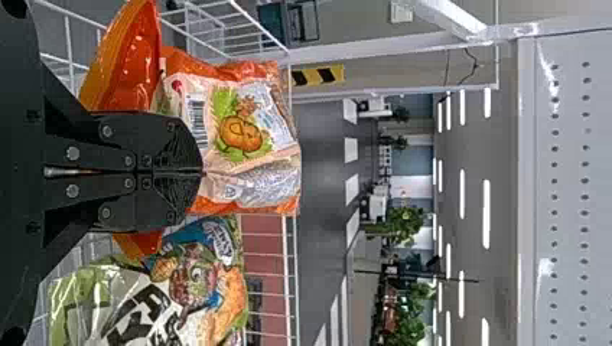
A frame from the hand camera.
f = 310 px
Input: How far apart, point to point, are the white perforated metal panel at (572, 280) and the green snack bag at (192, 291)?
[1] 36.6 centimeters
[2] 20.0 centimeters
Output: [1]
